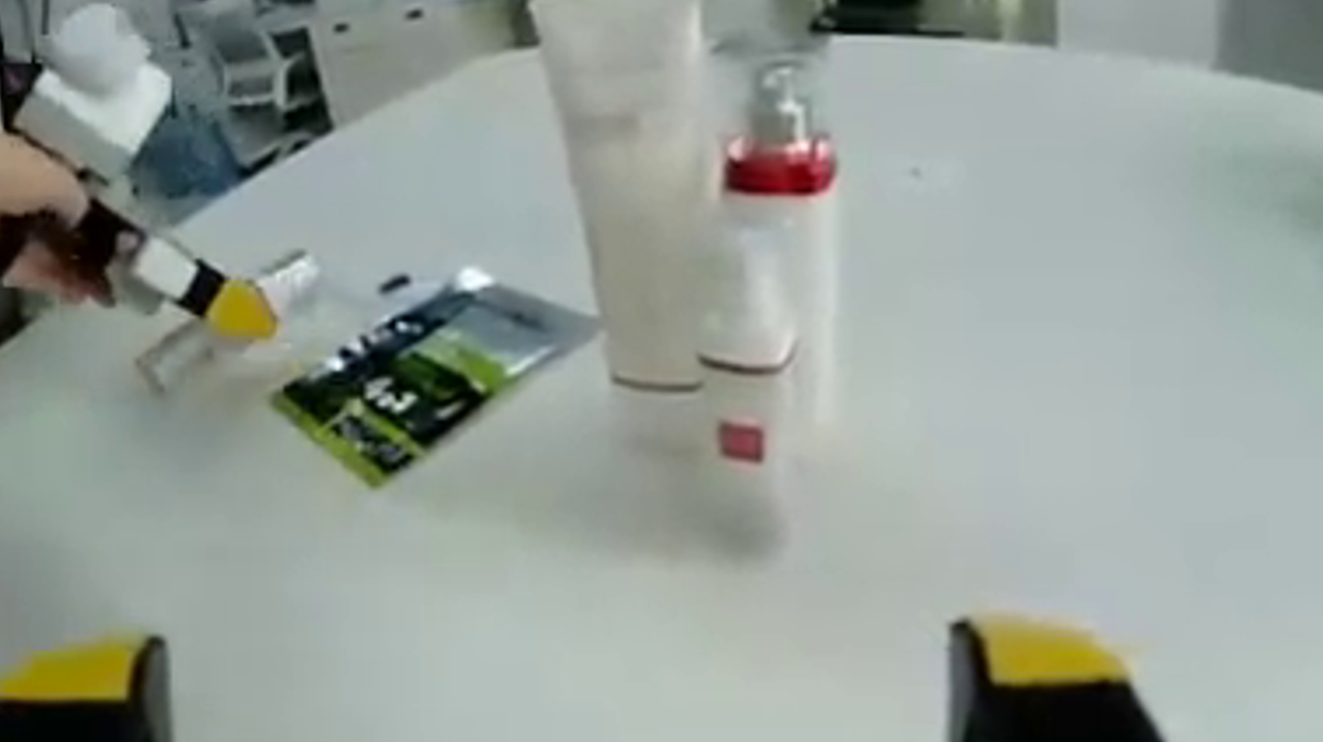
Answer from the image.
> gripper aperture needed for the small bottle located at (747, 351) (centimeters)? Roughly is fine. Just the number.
3
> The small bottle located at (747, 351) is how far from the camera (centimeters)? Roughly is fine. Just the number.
21
